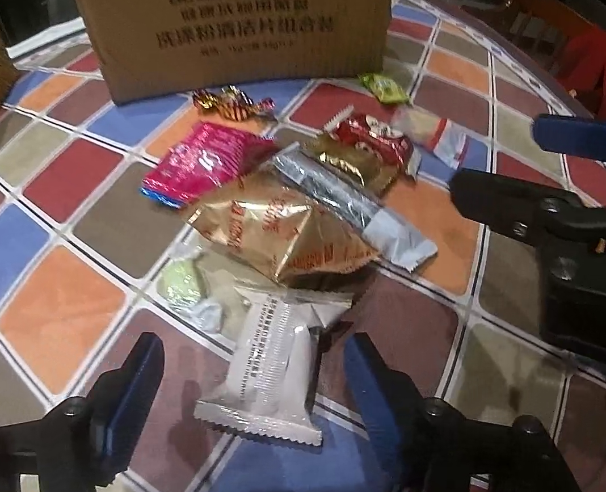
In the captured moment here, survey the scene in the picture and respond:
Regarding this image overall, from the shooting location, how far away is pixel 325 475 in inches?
4.80

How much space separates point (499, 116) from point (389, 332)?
0.773ft

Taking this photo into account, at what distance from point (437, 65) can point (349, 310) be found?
0.285 m

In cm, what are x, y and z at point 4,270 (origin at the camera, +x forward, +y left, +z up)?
(16.2, 18.7, -1.5)

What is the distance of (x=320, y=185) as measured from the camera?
18.7cm

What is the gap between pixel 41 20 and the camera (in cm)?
199.8

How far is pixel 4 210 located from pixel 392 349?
0.274 meters

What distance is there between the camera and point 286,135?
0.229m

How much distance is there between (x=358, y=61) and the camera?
26.2 centimetres

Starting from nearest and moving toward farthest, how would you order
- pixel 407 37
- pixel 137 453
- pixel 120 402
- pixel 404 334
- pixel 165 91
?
pixel 120 402
pixel 137 453
pixel 404 334
pixel 165 91
pixel 407 37

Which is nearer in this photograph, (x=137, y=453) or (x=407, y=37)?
(x=137, y=453)

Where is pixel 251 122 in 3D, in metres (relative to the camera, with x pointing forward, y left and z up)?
(0.236, 0.035, 0.088)

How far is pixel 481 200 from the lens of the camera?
109 millimetres

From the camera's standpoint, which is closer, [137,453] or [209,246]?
[137,453]

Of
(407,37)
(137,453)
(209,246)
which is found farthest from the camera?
(407,37)

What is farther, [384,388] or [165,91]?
[165,91]

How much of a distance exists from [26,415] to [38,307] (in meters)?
0.063

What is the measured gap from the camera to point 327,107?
25.0 cm

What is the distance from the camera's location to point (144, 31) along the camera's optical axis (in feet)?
0.653

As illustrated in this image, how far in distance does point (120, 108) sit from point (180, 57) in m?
0.071

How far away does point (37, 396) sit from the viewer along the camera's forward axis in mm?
125

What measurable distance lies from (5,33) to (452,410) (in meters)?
1.769

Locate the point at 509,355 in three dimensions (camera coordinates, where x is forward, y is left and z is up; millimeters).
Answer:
(152, -109, -55)
